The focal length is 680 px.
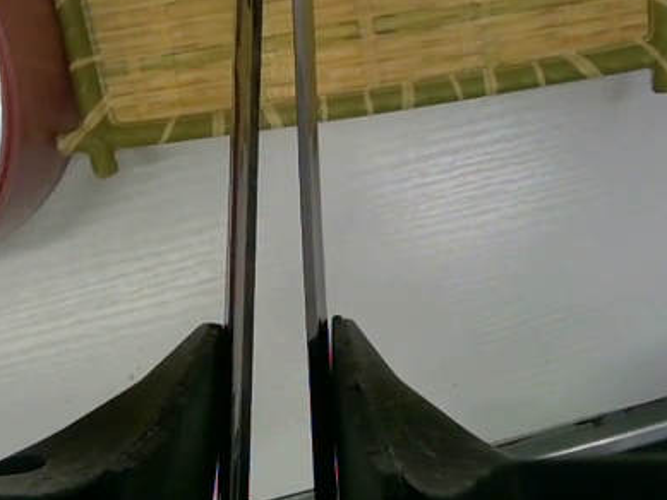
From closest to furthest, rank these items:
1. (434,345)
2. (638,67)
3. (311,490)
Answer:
(638,67) → (434,345) → (311,490)

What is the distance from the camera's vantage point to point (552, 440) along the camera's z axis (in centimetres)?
30.7

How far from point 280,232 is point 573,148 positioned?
118mm

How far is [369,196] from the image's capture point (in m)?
0.267

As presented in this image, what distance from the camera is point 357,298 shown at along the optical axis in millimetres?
281

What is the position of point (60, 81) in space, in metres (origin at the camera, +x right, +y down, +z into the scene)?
(-0.091, -0.057, 0.222)

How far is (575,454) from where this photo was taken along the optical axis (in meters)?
0.305

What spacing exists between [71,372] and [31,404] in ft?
0.081

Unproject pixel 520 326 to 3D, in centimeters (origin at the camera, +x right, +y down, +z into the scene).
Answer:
(7.8, 3.2, 28.9)

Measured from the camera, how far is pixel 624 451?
312 mm

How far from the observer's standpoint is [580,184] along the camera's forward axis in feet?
0.888

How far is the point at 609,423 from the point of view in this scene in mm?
306

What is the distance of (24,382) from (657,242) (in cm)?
27.1

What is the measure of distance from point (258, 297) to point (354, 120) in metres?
0.082

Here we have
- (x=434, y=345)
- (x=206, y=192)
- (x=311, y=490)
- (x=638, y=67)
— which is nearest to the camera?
(x=638, y=67)

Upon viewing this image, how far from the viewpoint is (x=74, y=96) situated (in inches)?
9.12

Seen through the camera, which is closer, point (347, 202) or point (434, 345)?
point (347, 202)

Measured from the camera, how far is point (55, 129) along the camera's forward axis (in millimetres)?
222

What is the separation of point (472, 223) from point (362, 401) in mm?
186

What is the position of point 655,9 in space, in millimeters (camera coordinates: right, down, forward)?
(109, -81, 232)

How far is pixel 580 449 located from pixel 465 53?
182 millimetres

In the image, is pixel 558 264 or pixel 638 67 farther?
pixel 558 264

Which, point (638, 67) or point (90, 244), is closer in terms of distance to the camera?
point (638, 67)
